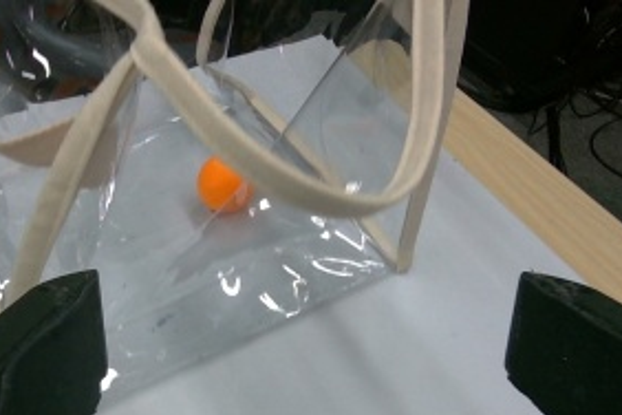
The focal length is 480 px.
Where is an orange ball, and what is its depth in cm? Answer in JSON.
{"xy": [226, 193], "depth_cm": 33.5}
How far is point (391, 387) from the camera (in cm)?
27.4
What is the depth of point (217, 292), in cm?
30.5
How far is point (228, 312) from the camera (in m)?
0.297
